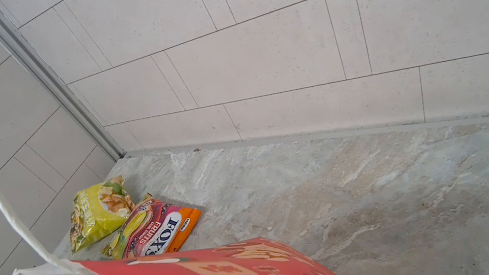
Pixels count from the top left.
<question>The yellow packet located at column 103, row 205 width? Answer in a sentence.</question>
<answer>Measured across, the yellow packet located at column 103, row 205 comes to 12.6 cm.</answer>
<question>How far away does the yellow packet located at column 103, row 205 sit from the point where this was shot? Answer in a sentence.</question>
<answer>The yellow packet located at column 103, row 205 is at a depth of 65.1 cm.</answer>
